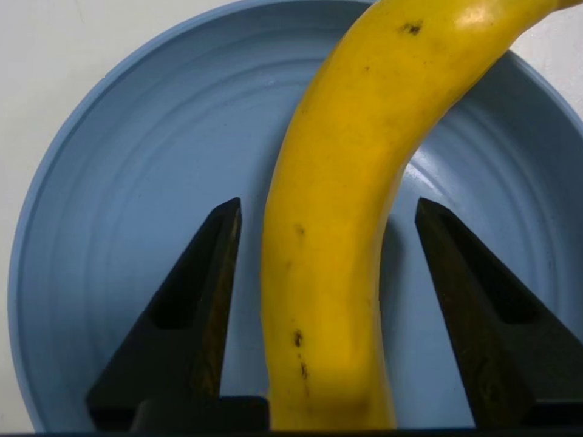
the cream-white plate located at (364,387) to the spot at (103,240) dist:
Can't see any cream-white plate.
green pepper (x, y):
No green pepper visible.
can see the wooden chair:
No.
